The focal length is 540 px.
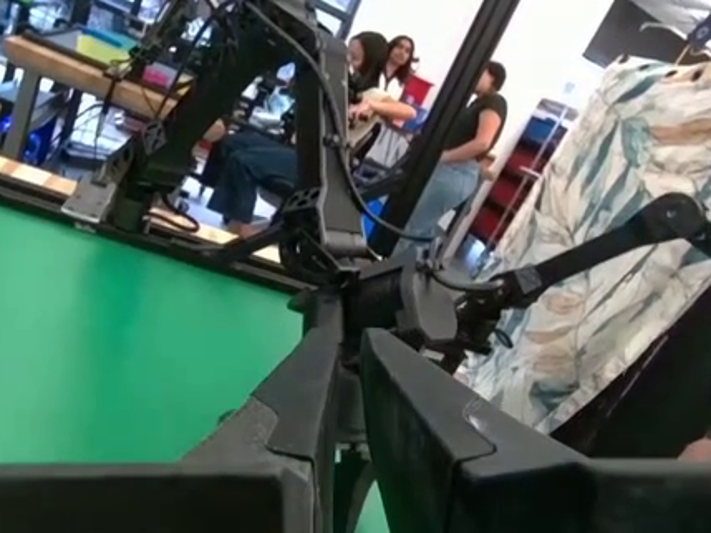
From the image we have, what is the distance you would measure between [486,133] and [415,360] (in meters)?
3.467

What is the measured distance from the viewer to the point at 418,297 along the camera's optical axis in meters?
0.423

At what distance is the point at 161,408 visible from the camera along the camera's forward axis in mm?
451

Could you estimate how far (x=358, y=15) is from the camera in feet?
12.886

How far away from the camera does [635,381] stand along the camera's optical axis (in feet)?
5.502

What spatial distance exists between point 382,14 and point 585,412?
10.438 feet

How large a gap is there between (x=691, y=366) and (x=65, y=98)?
8.412ft

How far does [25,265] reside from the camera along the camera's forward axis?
54.2cm

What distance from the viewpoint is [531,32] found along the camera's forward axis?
14.341 ft

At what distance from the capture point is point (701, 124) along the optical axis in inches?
83.18

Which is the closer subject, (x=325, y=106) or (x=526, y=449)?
(x=526, y=449)

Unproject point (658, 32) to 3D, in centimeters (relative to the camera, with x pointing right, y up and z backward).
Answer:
(241.2, 188.6, -453.1)

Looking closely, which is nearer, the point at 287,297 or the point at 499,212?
the point at 287,297

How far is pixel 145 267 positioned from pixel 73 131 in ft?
7.242

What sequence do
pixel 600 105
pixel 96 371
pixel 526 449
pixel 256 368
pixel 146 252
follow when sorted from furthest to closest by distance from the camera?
1. pixel 600 105
2. pixel 146 252
3. pixel 256 368
4. pixel 96 371
5. pixel 526 449

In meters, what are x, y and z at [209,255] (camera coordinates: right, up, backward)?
(-0.205, 0.015, -0.732)

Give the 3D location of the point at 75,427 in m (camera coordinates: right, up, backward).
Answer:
(-0.212, -0.122, -0.385)

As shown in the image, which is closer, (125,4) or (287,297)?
(287,297)

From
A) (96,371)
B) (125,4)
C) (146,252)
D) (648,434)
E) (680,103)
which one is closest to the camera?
(96,371)

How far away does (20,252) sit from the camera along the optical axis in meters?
0.560

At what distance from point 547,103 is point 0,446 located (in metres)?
4.898

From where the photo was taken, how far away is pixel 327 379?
0.081m

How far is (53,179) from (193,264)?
0.243 m
